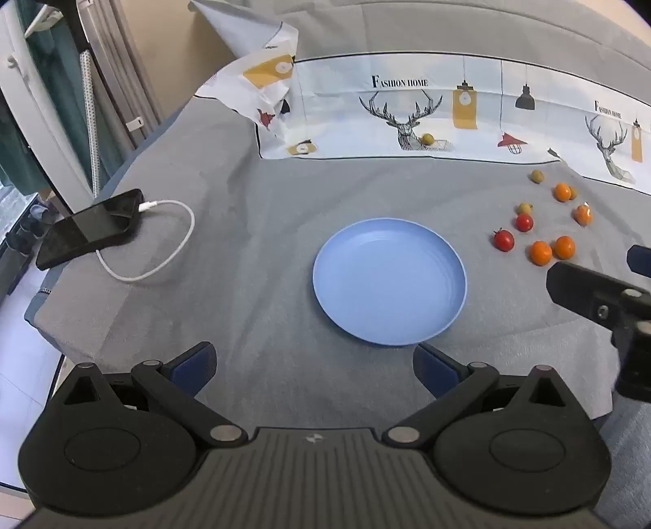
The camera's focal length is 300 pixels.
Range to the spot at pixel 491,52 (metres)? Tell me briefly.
The depth of the spot at pixel 491,52 is 0.454 m.
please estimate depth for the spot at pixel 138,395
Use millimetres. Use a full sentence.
The z-distance from the camera to the spot at pixel 138,395 is 80 mm.
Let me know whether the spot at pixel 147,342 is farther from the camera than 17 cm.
yes
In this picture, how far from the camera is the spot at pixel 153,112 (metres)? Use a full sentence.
The spot at pixel 153,112 has a depth from the camera of 0.812 m.
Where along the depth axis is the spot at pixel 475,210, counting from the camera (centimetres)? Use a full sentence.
From the viewpoint of this photo, the spot at pixel 475,210 is 44.9 cm away.
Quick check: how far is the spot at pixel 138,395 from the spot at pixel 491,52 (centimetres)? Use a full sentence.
The 3D distance between the spot at pixel 138,395 and the spot at pixel 491,52 comes to 78.6 cm.
